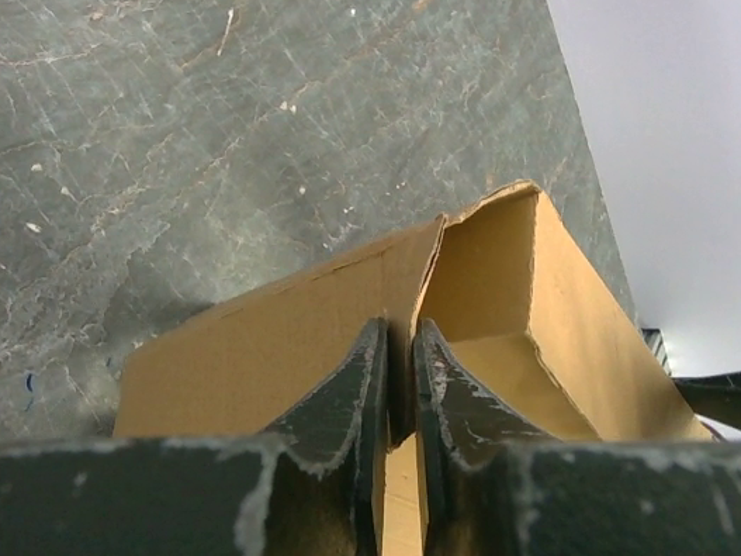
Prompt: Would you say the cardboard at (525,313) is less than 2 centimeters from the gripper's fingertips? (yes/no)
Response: No.

